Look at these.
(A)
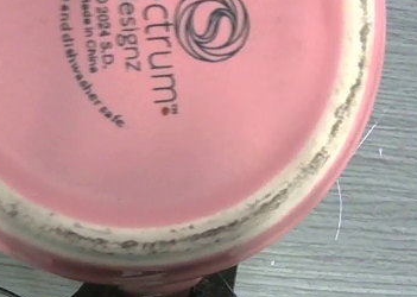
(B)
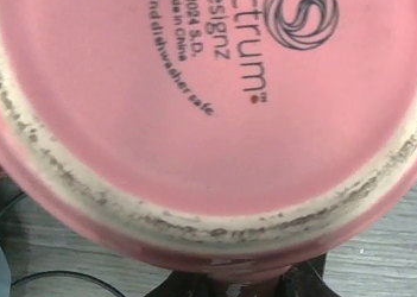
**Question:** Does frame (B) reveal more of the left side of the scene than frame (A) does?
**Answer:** yes

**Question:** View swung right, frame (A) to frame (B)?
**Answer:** no

